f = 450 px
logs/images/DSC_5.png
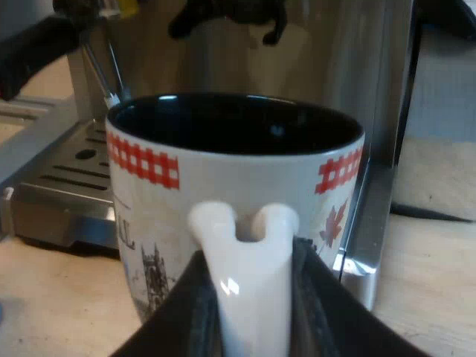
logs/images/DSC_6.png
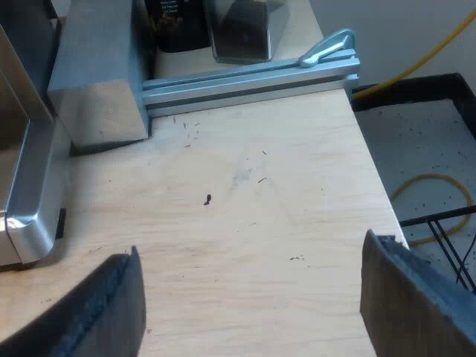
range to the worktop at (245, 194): 43.6 centimetres
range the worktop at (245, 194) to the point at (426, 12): 112.3 centimetres
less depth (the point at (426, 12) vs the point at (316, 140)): The point at (316, 140)
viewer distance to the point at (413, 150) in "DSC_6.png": 149.7 centimetres
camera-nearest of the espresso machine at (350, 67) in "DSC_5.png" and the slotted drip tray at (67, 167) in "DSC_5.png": The espresso machine
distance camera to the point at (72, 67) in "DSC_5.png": 43.8 centimetres
